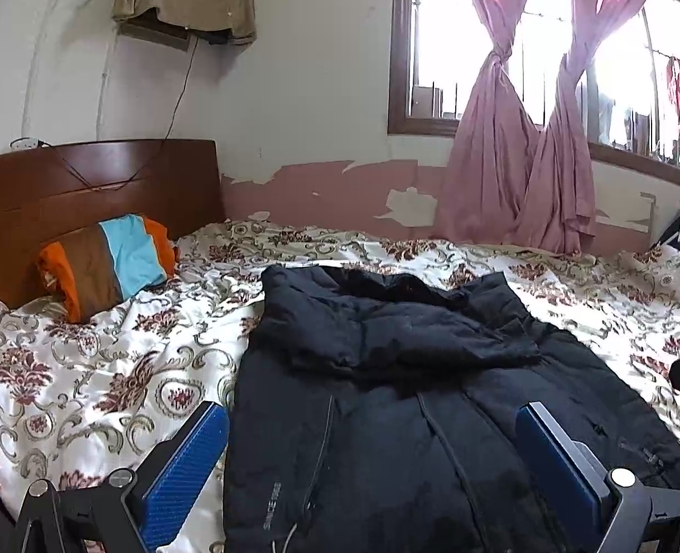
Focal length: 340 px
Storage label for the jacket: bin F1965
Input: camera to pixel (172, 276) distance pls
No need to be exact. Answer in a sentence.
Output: The depth is 1065mm.
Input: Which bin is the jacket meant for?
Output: The jacket is meant for bin F1965.
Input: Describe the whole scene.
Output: A bed with a dark wooden headboard and a white floral cover fills the room, with a black padded jacket laid out on it and a striped orange, brown and blue pillow near the headboard. Behind it, knotted pink curtains hang at a bright window above a wall with peeling pink and white paint. Two gripper fingers with blue pads reach in from the bottom of the view.
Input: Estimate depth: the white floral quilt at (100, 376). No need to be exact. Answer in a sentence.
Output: The camera is 513mm from the white floral quilt at (100, 376).
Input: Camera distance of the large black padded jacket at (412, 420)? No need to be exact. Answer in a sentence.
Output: The depth is 332mm.
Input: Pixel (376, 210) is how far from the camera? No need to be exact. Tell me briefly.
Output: Estimated at 1491mm.
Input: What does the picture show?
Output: A black padded jacket lies on a bed with a floral cover, with two blue-padded gripper fingers in the foreground.
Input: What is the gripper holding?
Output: Nothing; it's open.
